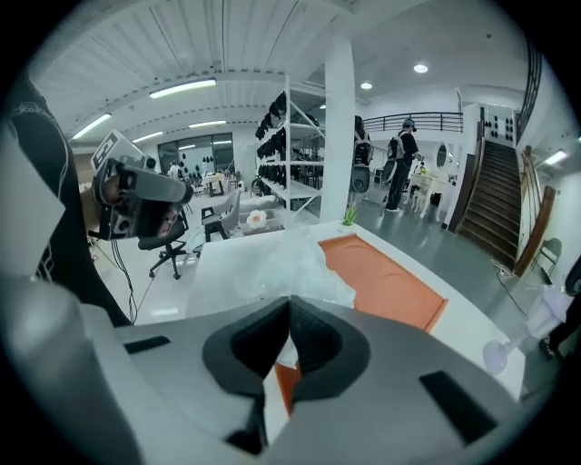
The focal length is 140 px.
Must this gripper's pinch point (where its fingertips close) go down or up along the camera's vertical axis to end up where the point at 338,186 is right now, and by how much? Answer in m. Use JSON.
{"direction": "up", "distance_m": 0.554}

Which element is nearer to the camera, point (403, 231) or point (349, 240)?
point (349, 240)

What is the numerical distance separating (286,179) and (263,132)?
5.031ft

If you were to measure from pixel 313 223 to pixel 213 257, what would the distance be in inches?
65.60

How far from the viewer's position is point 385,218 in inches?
82.36

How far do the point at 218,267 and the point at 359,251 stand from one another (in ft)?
1.114

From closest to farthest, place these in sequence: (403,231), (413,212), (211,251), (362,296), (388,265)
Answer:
(362,296) → (388,265) → (211,251) → (403,231) → (413,212)

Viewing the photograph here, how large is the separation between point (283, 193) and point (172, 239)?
1.398m

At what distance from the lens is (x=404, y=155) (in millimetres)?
1744

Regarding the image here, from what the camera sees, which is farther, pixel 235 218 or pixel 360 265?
pixel 235 218

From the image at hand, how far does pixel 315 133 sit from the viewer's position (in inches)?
61.99

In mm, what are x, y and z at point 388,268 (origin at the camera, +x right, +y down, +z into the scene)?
(183, 72, 219)

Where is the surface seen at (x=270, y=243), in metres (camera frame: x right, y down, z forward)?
(-0.066, 0.044, 0.420)

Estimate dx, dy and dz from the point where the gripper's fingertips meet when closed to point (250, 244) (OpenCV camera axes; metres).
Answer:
(-0.120, -0.007, 0.306)

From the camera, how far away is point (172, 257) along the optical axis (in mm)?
1265

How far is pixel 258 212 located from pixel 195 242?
105.0 centimetres

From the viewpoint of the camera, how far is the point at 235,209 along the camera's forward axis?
42.24 inches

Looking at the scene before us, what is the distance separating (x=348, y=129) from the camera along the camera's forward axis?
1.201 metres

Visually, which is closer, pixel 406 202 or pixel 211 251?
pixel 211 251

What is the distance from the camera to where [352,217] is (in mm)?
463

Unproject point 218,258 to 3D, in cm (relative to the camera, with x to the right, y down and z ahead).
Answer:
(-20.3, 8.0, 35.0)

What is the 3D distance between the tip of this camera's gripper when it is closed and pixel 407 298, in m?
0.200

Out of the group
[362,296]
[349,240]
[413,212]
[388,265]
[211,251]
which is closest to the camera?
[362,296]

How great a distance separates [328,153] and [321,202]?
0.594 meters

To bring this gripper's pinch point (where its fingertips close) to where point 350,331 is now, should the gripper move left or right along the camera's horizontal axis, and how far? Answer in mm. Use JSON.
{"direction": "right", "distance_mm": 42}

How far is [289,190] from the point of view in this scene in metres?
1.550

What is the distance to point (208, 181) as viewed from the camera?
4499 mm
